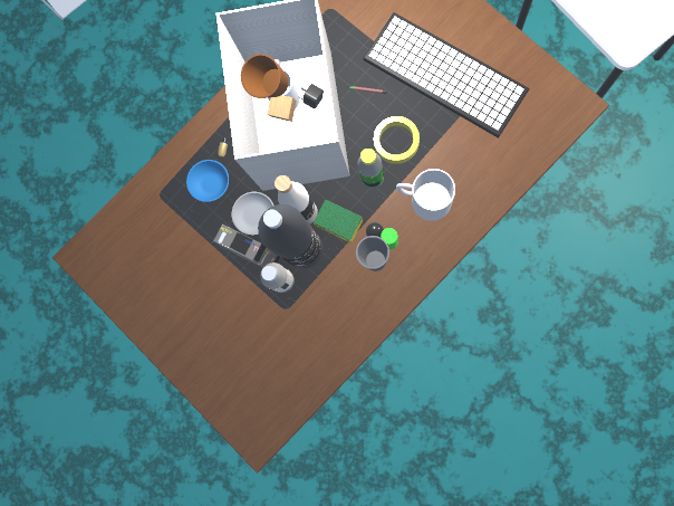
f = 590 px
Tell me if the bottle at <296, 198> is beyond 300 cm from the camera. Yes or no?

No.

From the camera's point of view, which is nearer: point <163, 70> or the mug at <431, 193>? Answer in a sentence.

Point <163, 70> and the mug at <431, 193> differ in depth, and the closer of them is the mug at <431, 193>.

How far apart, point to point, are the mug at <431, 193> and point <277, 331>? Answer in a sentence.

Measured in 3D, the distance from the mug at <431, 193> to point <277, 331> is 46 cm.

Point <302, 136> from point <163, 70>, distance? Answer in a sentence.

The 3D distance between point <302, 136> and point <163, 70> comes to 128 cm.

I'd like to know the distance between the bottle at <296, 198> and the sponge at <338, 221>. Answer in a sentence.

distance from the bottle at <296, 198> to the sponge at <338, 221> is roughly 15 cm

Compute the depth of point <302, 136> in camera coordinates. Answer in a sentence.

Point <302, 136> lies at roughly 136 cm from the camera.

